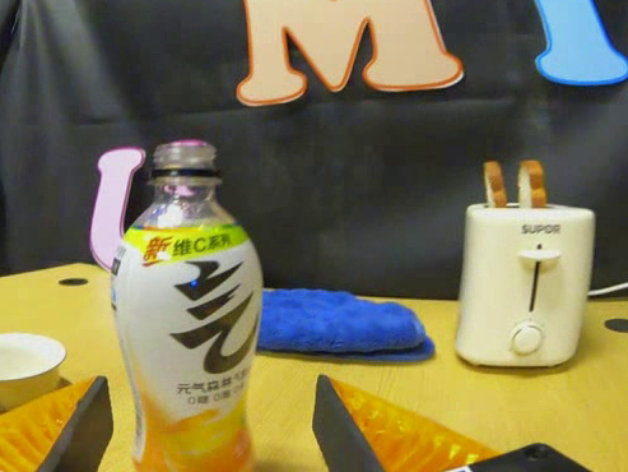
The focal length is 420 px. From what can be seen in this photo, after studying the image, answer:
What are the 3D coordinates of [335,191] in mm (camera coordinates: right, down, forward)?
(38, -83, 687)

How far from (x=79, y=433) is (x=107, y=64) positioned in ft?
3.352

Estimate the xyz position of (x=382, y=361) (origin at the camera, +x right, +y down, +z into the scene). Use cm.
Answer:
(7.7, 14.8, 40.8)

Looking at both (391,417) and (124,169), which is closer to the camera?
(391,417)

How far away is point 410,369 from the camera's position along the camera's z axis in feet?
1.272

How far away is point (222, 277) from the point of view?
0.468ft

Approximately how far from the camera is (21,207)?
2.991ft

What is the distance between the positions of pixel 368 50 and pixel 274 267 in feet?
1.534

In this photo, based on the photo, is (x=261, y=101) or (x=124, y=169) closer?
(x=261, y=101)

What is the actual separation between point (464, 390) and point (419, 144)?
0.424 metres

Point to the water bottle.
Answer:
(186, 337)

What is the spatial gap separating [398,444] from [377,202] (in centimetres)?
57.8

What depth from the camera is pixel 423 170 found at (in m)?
0.621

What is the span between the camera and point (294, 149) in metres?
0.699

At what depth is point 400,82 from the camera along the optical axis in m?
0.600

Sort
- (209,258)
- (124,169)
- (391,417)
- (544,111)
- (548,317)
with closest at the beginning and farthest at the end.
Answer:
(391,417) < (209,258) < (548,317) < (544,111) < (124,169)

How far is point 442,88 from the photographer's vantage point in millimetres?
576

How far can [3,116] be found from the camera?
2.797ft
